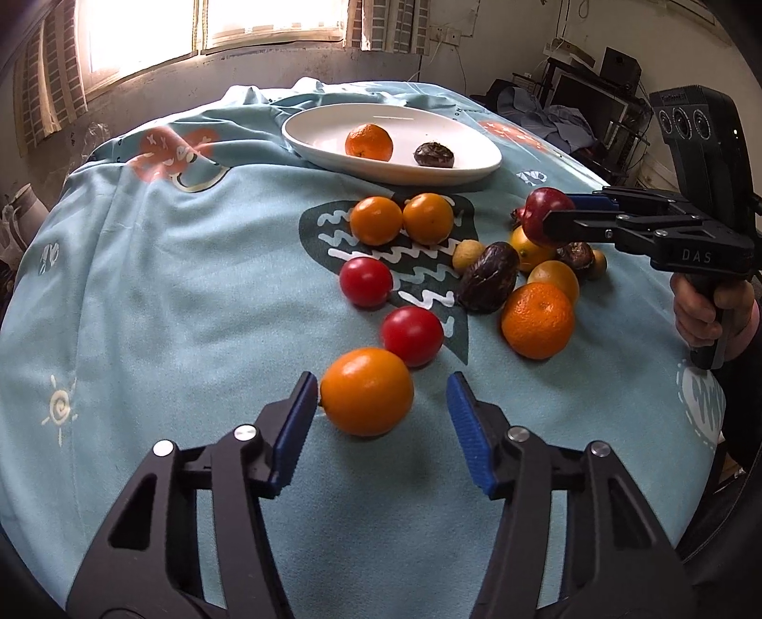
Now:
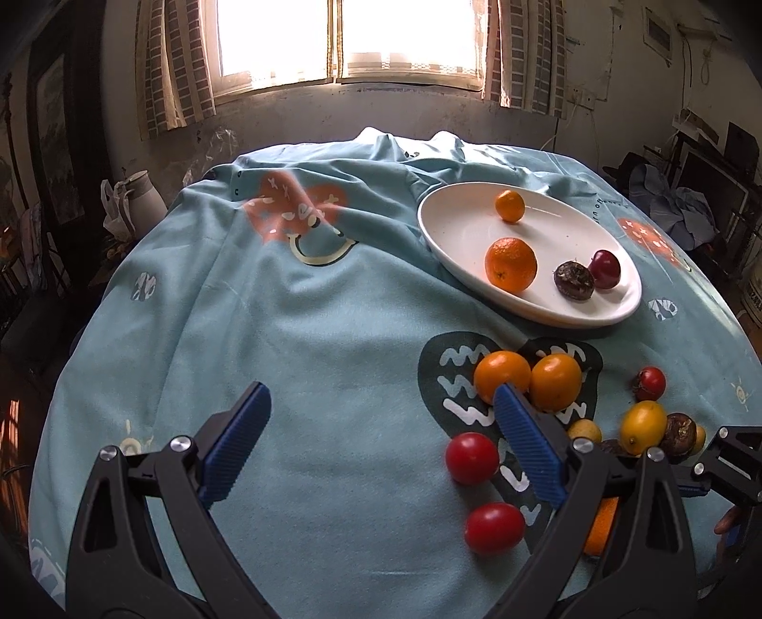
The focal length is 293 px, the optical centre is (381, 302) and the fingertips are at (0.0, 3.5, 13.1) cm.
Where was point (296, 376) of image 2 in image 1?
[193, 266]
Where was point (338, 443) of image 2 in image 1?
[240, 303]
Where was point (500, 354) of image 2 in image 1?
[368, 199]
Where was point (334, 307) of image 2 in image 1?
[218, 212]
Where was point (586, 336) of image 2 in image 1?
[453, 191]
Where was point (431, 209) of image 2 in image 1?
[294, 125]
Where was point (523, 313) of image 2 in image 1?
[386, 174]
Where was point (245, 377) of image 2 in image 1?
[149, 280]
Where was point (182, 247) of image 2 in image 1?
[78, 212]
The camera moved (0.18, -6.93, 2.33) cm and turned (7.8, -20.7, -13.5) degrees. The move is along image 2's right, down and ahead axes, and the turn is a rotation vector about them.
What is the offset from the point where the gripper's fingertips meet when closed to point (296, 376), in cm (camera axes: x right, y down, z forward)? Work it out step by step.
Match in image 1: (193, 266)
Lens distortion: too large to triangulate
Depth by eye ≈ 18.3 cm
Right of the camera ≈ -5.6 cm
Down from the camera ≈ 4.9 cm
Offset = (right, down, depth) - fingertips = (-5.6, 4.9, 18.3) - (0.0, 3.5, 13.1) = (-5.6, 1.4, 5.2) cm
Would the fingertips close on that exact spot? no
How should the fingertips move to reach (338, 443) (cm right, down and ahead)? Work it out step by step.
Match in image 1: (240, 303)
Lens distortion: too large to triangulate
Depth by eye ≈ 15.3 cm
Right of the camera ≈ -2.4 cm
Down from the camera ≈ 8.1 cm
Offset = (right, down, depth) - fingertips = (-2.4, 8.1, 15.3) - (0.0, 3.5, 13.1) = (-2.4, 4.6, 2.2) cm
Would the fingertips close on that exact spot? no
